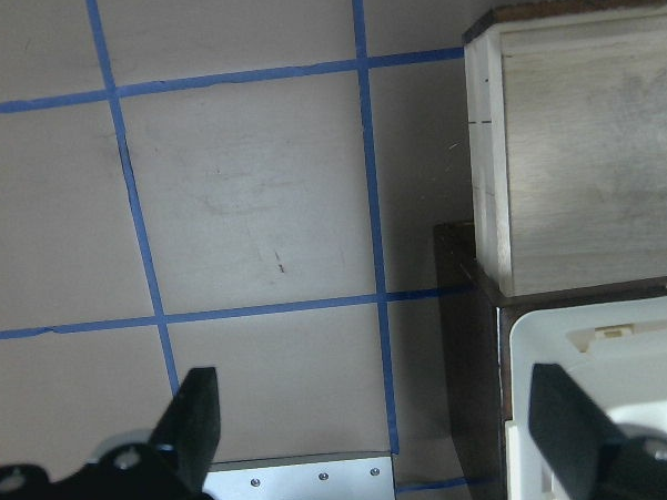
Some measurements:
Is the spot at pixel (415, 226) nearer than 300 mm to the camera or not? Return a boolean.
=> false
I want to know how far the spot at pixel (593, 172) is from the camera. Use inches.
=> ~15 in
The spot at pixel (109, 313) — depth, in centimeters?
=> ~54 cm
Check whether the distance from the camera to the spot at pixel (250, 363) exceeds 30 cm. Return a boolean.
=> true
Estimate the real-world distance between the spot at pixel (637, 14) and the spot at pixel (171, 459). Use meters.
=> ~0.36 m
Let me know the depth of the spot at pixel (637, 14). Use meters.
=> ~0.31 m
